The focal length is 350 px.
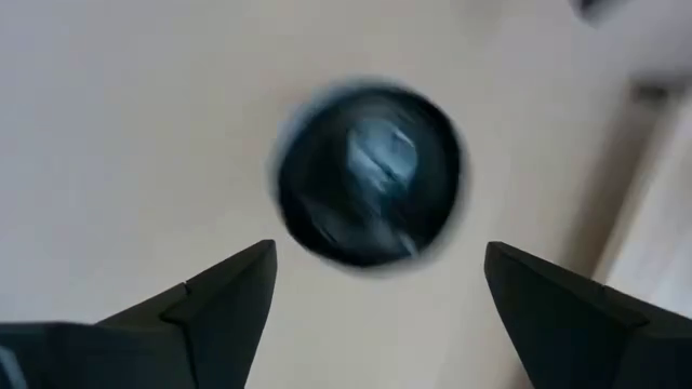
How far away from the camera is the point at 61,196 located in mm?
226

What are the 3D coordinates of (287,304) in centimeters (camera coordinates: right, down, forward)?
(-5.0, 8.5, 27.5)

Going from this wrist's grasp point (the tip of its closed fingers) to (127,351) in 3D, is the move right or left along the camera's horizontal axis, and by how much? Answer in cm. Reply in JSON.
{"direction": "left", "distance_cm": 4.0}

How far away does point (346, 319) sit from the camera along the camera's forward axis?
289 millimetres

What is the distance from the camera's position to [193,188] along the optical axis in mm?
238

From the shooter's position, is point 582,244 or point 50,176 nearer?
point 50,176

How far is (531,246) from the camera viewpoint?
30.0 cm

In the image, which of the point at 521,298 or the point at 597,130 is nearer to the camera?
the point at 521,298

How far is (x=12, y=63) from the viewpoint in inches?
7.91

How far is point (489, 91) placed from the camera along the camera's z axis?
0.25 meters

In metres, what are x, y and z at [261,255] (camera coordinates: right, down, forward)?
(-0.023, 0.015, 0.091)

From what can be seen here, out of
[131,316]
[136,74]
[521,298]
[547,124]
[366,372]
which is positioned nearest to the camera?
[131,316]

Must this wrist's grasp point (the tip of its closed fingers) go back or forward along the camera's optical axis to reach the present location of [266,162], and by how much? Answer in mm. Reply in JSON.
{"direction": "forward", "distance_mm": 132}

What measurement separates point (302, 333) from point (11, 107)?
0.24m

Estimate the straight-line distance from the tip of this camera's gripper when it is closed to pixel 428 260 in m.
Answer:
0.19

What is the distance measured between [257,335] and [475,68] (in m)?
0.23

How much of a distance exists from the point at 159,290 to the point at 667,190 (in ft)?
1.22

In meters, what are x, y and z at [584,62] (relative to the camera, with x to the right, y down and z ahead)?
(0.173, -0.099, 0.257)

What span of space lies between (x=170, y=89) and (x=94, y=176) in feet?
0.25

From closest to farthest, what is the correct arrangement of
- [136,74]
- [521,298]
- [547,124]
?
[521,298], [136,74], [547,124]

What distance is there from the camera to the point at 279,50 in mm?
221

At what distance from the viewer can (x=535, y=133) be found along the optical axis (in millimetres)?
269

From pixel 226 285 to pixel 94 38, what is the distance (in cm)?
21.1

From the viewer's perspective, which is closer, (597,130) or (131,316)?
(131,316)

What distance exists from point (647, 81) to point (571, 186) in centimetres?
9.6

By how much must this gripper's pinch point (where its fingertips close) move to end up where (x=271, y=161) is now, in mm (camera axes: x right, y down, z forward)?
(-65, -42, 132)

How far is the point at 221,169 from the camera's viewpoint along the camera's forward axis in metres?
0.24
